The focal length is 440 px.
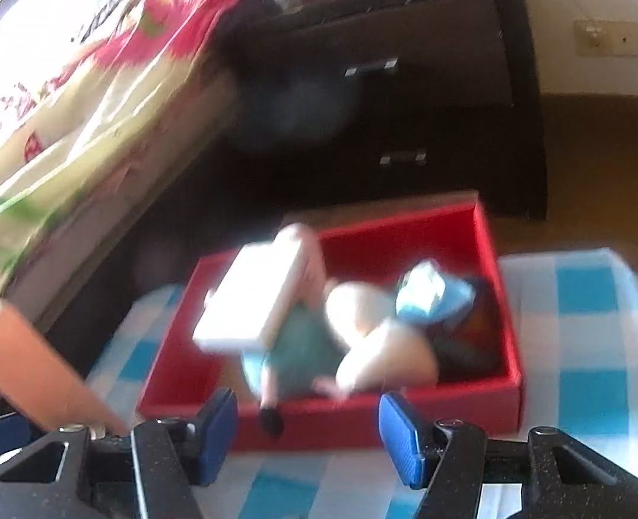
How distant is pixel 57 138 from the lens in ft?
2.169

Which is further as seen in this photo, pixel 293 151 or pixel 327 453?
pixel 293 151

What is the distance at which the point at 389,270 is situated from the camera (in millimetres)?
409

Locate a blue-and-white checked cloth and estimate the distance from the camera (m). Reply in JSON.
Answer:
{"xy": [594, 359], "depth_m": 0.277}

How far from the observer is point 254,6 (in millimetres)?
771

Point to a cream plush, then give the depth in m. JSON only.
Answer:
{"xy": [374, 342], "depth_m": 0.259}

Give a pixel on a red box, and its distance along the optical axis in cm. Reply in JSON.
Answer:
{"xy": [333, 419], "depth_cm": 26.7}

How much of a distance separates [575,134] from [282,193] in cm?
74.8

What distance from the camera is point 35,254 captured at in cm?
44.2

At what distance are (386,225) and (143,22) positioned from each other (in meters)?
0.728

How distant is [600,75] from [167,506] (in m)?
1.166

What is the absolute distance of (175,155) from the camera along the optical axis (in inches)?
26.39

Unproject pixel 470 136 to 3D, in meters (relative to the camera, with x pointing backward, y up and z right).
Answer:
(-0.714, 0.214, 0.261)

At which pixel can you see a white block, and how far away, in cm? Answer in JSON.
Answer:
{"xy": [244, 307], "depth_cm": 30.5}

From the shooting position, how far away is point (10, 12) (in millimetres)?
1164

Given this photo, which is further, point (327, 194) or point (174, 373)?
point (327, 194)

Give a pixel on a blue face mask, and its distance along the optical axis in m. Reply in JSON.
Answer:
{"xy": [434, 295], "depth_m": 0.265}

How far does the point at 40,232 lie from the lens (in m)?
0.440

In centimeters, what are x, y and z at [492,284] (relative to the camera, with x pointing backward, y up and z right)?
(-29.8, -1.6, 12.3)

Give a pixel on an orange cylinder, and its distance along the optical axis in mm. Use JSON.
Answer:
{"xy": [31, 365], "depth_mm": 275}

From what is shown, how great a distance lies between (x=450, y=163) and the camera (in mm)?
766

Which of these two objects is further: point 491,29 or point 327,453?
point 491,29

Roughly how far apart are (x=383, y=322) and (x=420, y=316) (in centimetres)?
2.5
